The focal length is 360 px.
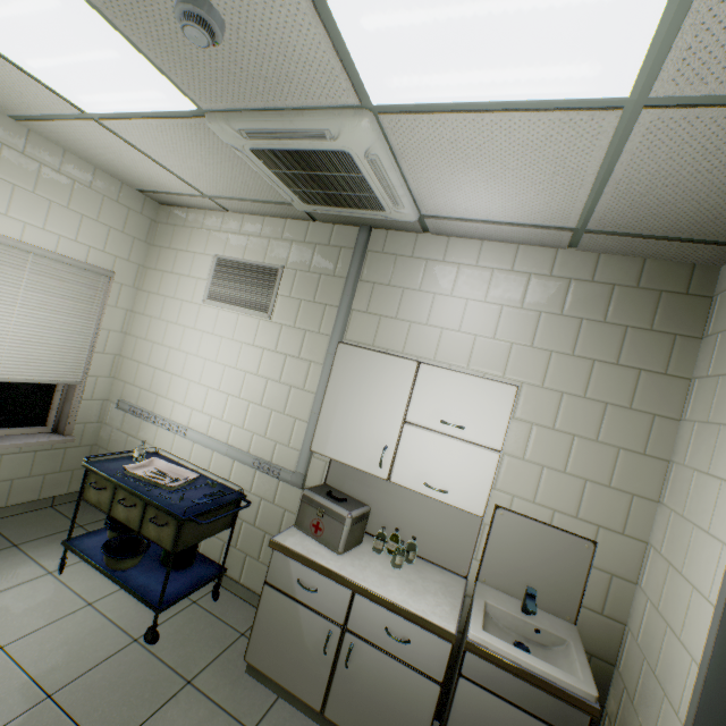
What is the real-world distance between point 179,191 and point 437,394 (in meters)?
2.98

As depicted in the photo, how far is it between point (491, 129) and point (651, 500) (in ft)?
7.34

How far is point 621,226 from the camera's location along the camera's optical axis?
6.56 ft

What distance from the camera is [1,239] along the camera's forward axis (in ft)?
9.19

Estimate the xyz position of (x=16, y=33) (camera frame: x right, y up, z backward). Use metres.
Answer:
(-1.65, 1.57, -1.73)

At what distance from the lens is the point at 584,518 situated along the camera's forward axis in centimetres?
227

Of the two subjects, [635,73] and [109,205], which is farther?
[109,205]

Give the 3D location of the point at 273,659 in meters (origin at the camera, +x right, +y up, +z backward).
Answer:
(-0.57, -1.89, -2.31)

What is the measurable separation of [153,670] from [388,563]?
5.25 feet

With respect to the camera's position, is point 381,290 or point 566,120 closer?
point 566,120

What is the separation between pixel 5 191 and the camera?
2.81m

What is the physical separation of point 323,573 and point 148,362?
2859mm

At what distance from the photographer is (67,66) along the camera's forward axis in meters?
1.88

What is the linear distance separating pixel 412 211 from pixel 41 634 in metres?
3.63

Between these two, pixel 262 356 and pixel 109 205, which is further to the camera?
pixel 109 205

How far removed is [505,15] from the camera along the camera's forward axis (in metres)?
1.06

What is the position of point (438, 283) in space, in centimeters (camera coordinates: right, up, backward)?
(57, 61, -275)

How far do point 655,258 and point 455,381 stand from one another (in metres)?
1.46

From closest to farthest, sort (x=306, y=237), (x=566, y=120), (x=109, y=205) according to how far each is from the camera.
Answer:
1. (x=566, y=120)
2. (x=306, y=237)
3. (x=109, y=205)

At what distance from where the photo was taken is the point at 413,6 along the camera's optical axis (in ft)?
3.64

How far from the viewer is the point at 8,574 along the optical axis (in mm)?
2703

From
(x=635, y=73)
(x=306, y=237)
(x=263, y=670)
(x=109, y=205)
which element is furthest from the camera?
(x=109, y=205)

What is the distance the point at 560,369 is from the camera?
2395mm
